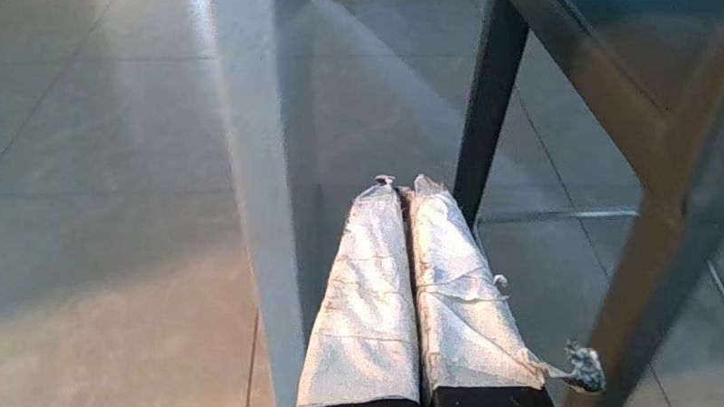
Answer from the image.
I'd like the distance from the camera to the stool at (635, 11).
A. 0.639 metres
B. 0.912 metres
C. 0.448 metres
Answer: C. 0.448 metres
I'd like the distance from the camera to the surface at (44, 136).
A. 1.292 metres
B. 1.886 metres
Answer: A. 1.292 metres
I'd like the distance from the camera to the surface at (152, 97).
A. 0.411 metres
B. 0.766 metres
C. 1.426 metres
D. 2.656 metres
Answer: C. 1.426 metres
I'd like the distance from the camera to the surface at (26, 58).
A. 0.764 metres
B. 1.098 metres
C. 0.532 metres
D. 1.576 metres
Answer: D. 1.576 metres
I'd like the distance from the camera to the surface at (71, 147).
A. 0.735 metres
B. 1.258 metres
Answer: B. 1.258 metres
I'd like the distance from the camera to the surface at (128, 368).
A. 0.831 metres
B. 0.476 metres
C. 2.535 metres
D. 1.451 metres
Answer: A. 0.831 metres
